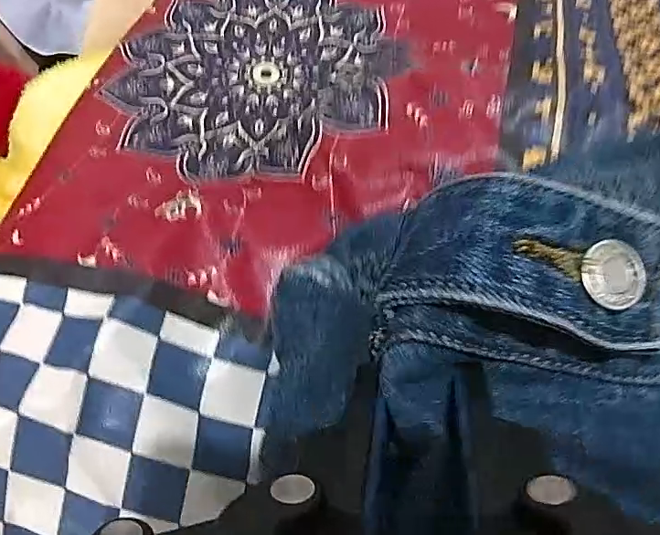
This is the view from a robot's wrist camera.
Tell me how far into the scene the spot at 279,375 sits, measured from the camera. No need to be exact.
5 inches

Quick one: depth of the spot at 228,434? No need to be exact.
5 inches

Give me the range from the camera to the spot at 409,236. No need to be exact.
5 inches

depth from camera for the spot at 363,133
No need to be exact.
7 inches

